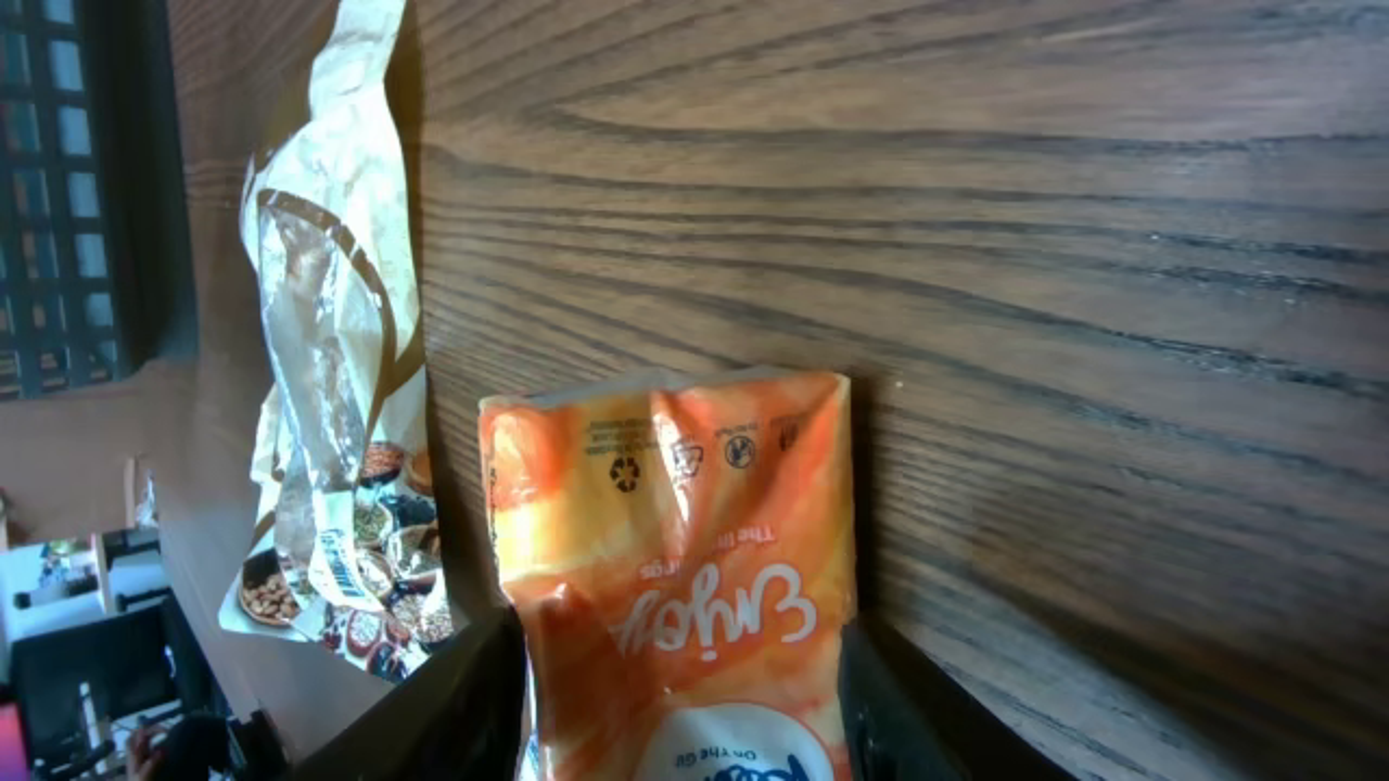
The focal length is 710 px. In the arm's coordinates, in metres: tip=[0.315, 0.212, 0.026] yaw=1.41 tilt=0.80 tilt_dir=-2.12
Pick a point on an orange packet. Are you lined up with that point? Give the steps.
Orange packet: at (667, 484)
Spot straight below the gripper: (687, 645)
Offset right in the picture ~ -0.004 m
Offset up in the picture ~ 0.022 m
Picture right, in the arm's axes = (cos(yaw), sin(yaw)) = (cos(1.41), sin(1.41)) = (0.160, 0.987)
Picture up, in the arm's axes = (-sin(yaw), cos(yaw)) = (-0.987, 0.160)
Move = offset right * picture right + offset up * picture up = -0.004 * (0.160, 0.987) + 0.022 * (-0.987, 0.160) = (-0.022, 0.000) m
Target = tip + move = (0.315, 0.212) + (-0.022, 0.000) = (0.293, 0.212) m
Distance to move = sqrt((-0.022)**2 + 0.000**2) = 0.022 m
Lined up (within 0.02 m)? 0.022 >= 0.02, so no
